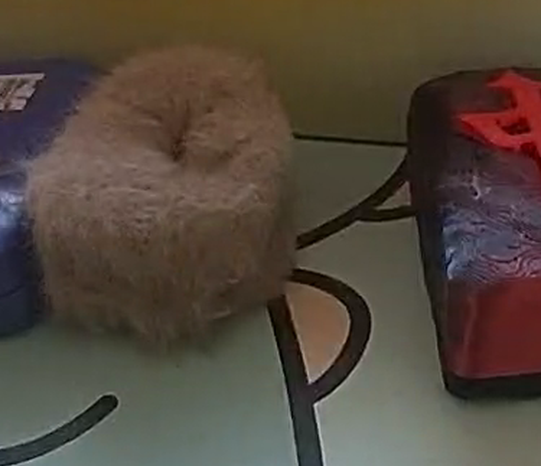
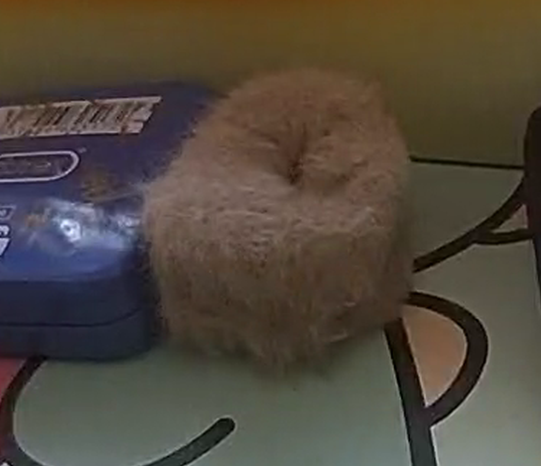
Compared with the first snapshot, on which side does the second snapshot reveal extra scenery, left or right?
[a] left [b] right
[a]
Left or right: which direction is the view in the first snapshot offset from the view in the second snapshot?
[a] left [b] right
[b]
